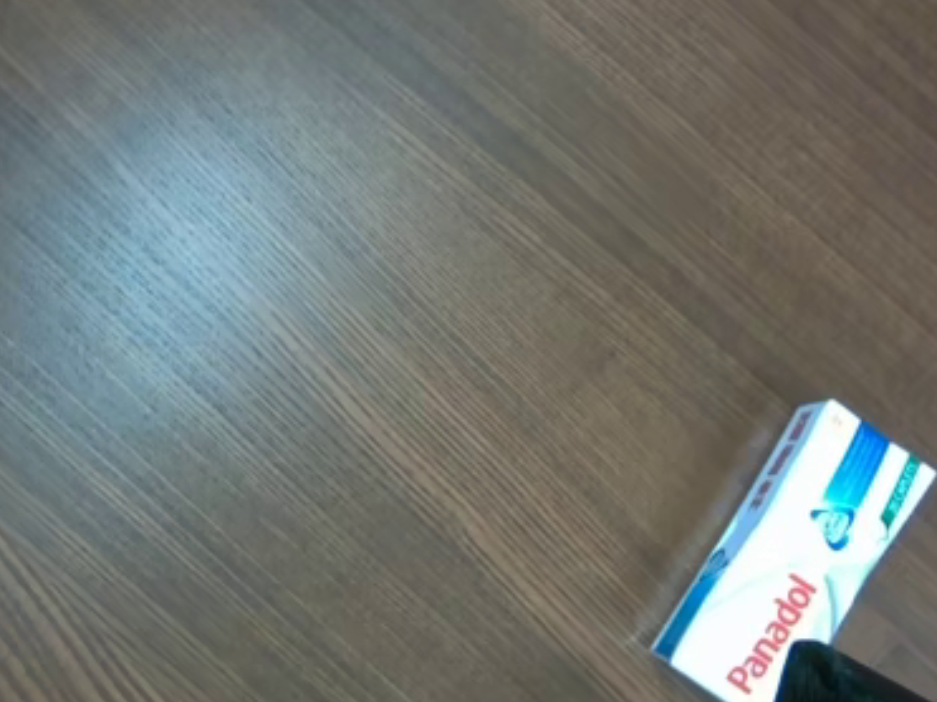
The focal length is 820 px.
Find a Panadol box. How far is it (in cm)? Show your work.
Position in the image: (801, 559)
Endpoints: (708, 691), (875, 429)
Size in pixels = √((875 - 708)² + (691 - 429)²) = 311 px
True size ≈ 12.0 cm
Depth = focal length × true size / size in pixels = 820 × 12.0 / 311 = 31.6 cm
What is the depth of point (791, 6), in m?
0.37
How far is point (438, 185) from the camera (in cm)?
34.3
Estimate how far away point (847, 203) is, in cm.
35.8
